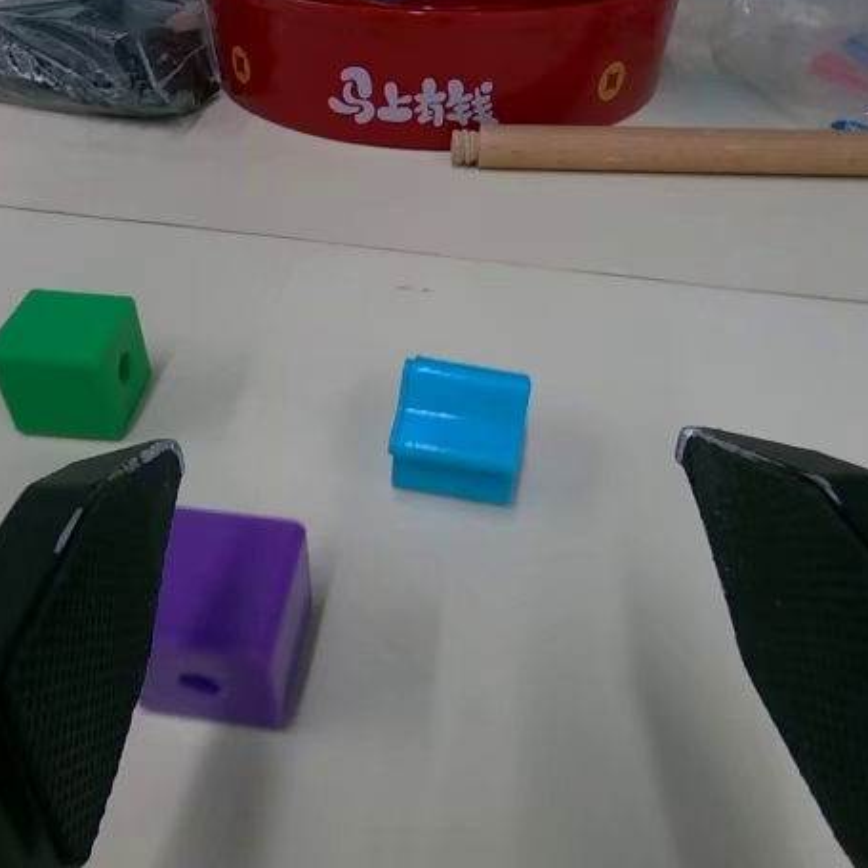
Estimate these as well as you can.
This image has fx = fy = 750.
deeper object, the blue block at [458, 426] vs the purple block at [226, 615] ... The blue block
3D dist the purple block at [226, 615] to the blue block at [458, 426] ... 2.9 in
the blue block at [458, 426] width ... 1.2 in
